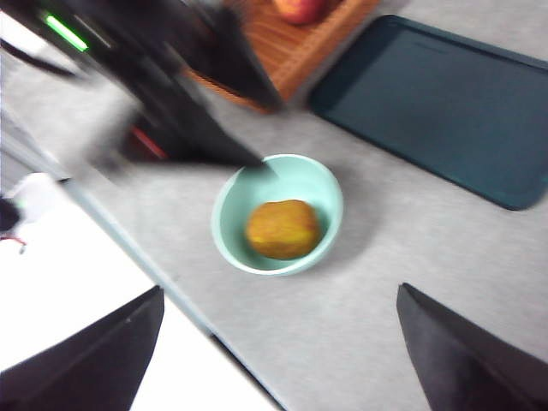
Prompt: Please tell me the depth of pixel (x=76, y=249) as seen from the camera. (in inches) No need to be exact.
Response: About 18in.

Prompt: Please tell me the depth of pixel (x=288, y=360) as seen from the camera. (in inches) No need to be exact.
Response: About 13in.

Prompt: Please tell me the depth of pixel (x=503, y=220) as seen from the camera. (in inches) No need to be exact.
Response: About 13in.

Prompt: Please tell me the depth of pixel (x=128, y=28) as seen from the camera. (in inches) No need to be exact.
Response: About 8in.

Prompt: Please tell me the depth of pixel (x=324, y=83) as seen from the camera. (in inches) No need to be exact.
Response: About 18in.

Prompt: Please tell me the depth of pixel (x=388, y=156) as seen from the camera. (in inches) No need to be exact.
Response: About 16in.

